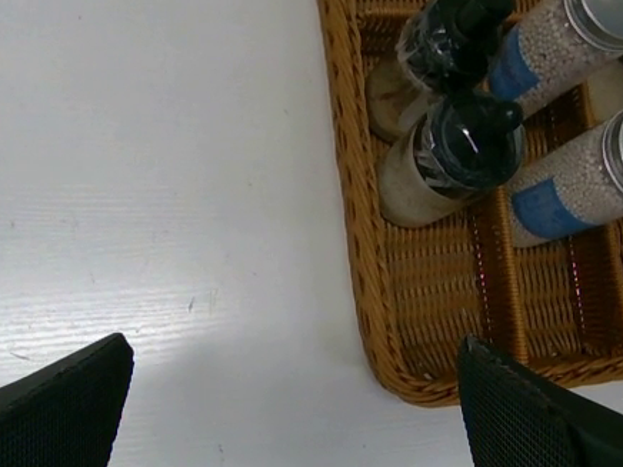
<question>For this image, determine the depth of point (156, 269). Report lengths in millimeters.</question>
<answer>391</answer>
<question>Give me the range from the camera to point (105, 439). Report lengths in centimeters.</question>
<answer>12.7</answer>
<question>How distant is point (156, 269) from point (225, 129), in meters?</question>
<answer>0.115</answer>
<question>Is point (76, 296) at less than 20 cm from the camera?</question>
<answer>nope</answer>
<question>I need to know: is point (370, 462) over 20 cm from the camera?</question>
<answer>yep</answer>
